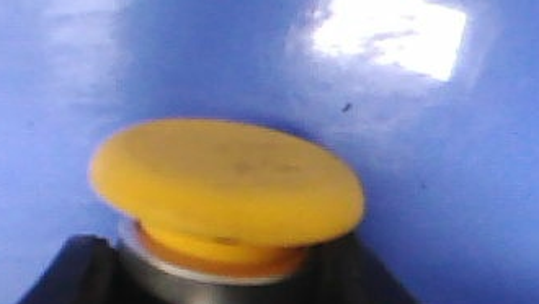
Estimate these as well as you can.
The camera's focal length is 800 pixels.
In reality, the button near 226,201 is 1.6 inches wide.
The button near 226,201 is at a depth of 4.2 inches.
